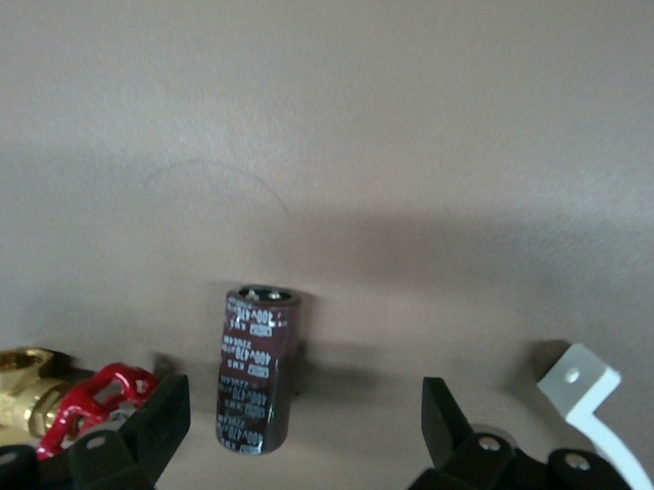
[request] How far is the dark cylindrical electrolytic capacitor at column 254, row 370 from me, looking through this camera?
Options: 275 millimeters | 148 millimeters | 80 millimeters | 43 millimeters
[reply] 148 millimeters
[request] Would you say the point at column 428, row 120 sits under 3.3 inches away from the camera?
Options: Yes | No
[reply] No
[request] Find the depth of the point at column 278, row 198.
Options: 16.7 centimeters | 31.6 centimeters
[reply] 16.7 centimeters
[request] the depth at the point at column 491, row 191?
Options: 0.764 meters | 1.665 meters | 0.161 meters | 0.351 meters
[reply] 0.161 meters
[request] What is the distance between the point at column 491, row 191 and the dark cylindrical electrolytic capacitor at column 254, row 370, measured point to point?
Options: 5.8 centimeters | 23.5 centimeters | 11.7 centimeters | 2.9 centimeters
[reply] 11.7 centimeters
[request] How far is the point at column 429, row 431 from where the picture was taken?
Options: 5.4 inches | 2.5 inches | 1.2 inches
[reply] 5.4 inches
